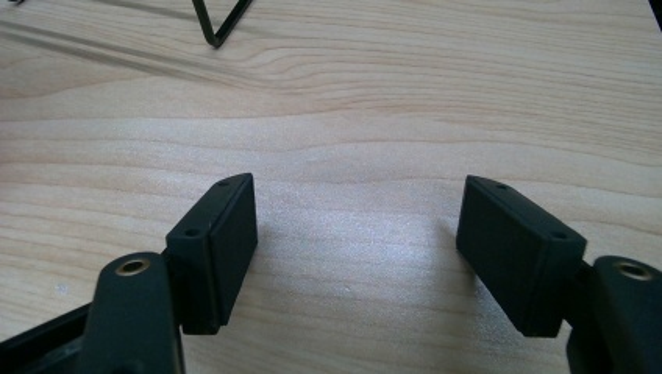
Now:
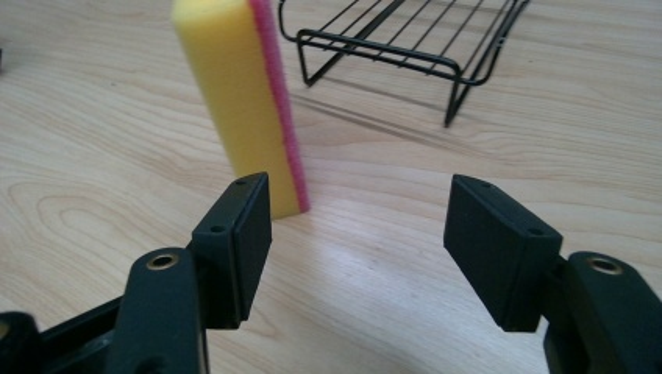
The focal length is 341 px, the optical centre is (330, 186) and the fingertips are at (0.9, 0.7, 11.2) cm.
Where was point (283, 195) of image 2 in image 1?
out of view
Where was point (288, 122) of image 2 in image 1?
out of view
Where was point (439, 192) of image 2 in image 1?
[187, 151]
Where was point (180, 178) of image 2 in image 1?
out of view
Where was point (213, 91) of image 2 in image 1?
out of view
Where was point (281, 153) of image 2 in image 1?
out of view
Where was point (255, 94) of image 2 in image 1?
out of view
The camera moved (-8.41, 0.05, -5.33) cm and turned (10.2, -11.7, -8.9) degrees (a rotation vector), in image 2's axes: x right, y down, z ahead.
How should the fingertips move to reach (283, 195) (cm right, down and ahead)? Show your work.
Same point in image 1: out of view, so can't triangulate
Depth by eye: about 16.7 cm
Right of the camera = (x - centre x) * depth / focal length = (283 - 330) * 16.7 / 341 = -2.3 cm
Down from the camera = (y - centre y) * depth / focal length = (195 - 186) * 16.7 / 341 = 0.4 cm
From the fingertips = (right, down, depth) - fingertips = (-2.3, 0.4, 16.7) - (0.9, 0.7, 11.2) = (-3.2, -0.3, 5.5) cm
Between the fingers? no
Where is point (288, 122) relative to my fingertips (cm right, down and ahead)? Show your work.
Same point in image 1: out of view, so can't triangulate
Depth by eye: about 13.6 cm
Right of the camera = (x - centre x) * depth / focal length = (288 - 330) * 13.6 / 341 = -1.7 cm
Down from the camera = (y - centre y) * depth / focal length = (122 - 186) * 13.6 / 341 = -2.6 cm
From the fingertips = (right, down, depth) - fingertips = (-1.7, -2.6, 13.6) - (0.9, 0.7, 11.2) = (-2.6, -3.3, 2.4) cm
Between the fingers? no
